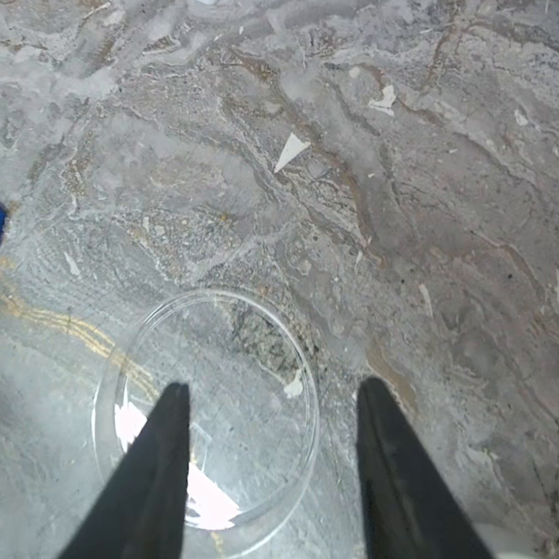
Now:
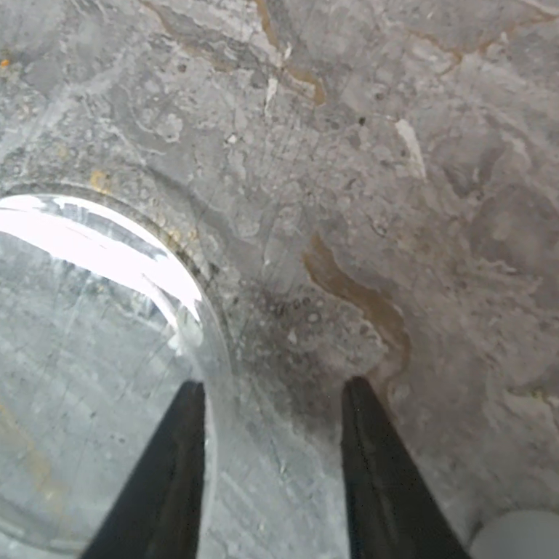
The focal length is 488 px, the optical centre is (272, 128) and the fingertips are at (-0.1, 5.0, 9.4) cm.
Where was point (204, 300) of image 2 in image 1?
[308, 367]
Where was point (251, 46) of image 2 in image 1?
[351, 234]
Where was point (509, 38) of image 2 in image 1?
[475, 253]
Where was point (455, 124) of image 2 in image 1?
[448, 291]
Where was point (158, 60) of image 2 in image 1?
[303, 232]
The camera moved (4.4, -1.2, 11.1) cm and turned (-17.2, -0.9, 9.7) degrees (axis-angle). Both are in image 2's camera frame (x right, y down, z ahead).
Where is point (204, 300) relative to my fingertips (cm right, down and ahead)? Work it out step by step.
In image 1: (308, 367)
Lens distortion: small
Without the rotation = (308, 367) rotated by (17.2, 0.9, -9.7) degrees = (337, 196)
Shift in x = 337 − 204 = 133 px
Pixels from centre = 337 − 272 = 65 px
Depth = (focal length × move right − pixels from centre × move ahead) / shift = (488 × 4.4 − 65 × 11.1) / 133 = (2147.2 − 721.5) / 133 = 1425.7 / 133 = 10.7 cm
Right of the camera ≈ -1.5 cm
Down from the camera ≈ 3.6 cm
From the fingertips = (right, down, depth) − fingertips = (-1.5, 3.6, 10.7) − (-0.1, 5.0, 9.4) = (-1.4, -1.4, 1.3) cm
Would closing now pinch that exact spot? no
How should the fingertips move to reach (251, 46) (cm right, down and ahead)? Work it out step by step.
In image 1: (351, 234)
Lens distortion: small
Without the rotation = (351, 234) rotated by (17.2, 0.9, -9.7) degrees = (362, 71)
Shift in x = 362 − 251 = 111 px
Pixels from centre = 362 − 272 = 90 px
Depth = (focal length × move right − pixels from centre × move ahead) / shift = (488 × 4.4 − 90 × 11.1) / 111 = (2147.2 − 999) / 111 = 1148.2 / 111 = 10.3 cm
Right of the camera = (x − centre x) × depth / focal length = (251 − 272) × 10.3 / 488 = -0.4 cm
Down from the camera = (y − centre y) × depth / focal length = (46 − 128) × 10.3 / 488 = -1.7 cm
From the fingertips = (right, down, depth) − fingertips = (-0.4, -1.7, 10.3) − (-0.1, 5.0, 9.4) = (-0.3, -6.7, 0.9) cm
Would closing now pinch that exact spot? no
